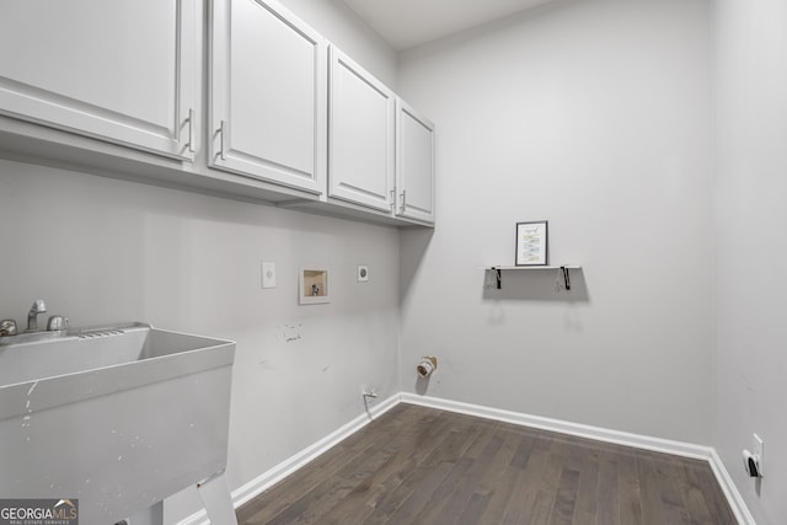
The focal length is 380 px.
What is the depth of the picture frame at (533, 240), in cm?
251.2
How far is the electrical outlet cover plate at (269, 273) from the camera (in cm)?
185.6
